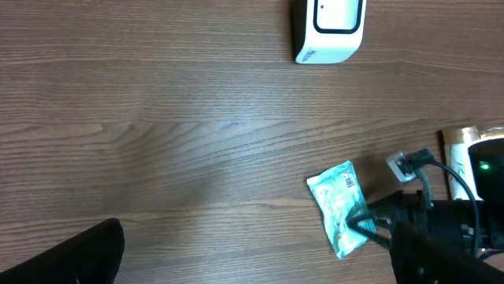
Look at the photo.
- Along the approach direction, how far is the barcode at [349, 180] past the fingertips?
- 27 cm
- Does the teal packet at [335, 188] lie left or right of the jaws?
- right
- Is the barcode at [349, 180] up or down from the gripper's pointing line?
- down
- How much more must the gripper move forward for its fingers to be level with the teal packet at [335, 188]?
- 26 cm
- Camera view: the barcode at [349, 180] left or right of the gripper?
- right
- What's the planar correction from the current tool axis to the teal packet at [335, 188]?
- right: 13 cm, down: 17 cm
